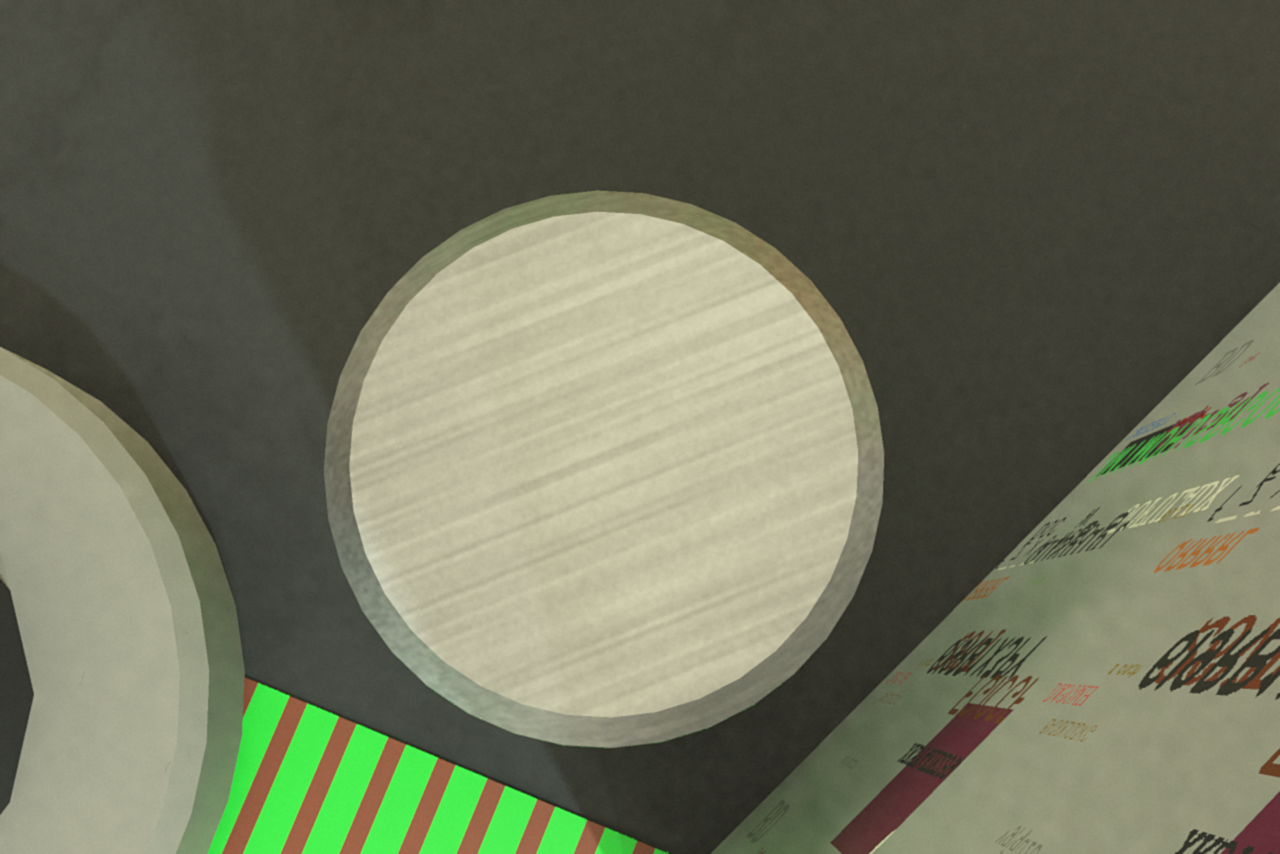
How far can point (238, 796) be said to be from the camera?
0.314 metres

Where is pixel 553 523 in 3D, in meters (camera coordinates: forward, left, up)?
(0.213, 0.011, -0.012)

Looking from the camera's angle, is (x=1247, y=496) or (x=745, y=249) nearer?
(x=1247, y=496)

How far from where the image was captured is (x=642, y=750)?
12.49 inches

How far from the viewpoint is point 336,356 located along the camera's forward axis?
12.87 inches

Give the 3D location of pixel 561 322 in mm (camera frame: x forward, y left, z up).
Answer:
(216, 10, 14)

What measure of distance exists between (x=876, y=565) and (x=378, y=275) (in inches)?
4.49

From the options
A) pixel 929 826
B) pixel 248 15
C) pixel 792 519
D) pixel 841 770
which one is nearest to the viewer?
pixel 929 826

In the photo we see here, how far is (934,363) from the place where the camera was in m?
0.328

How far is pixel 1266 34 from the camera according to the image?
338 mm

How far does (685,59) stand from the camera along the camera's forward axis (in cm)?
33.6

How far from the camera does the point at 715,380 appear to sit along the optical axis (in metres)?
0.215

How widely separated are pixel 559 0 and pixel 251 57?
6.4cm

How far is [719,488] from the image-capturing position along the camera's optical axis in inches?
8.41

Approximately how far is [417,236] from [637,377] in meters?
0.127

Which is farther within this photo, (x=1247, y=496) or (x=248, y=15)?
(x=248, y=15)

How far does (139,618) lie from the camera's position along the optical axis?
0.284 meters

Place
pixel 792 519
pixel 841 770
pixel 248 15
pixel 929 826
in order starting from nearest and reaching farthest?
pixel 929 826 < pixel 792 519 < pixel 841 770 < pixel 248 15

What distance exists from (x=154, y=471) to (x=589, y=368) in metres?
0.120

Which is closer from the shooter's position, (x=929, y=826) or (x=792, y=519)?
(x=929, y=826)

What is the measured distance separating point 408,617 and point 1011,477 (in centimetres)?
15.4

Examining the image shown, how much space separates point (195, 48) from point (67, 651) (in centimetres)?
12.7

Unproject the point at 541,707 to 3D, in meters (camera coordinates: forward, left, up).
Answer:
(0.210, 0.013, -0.036)
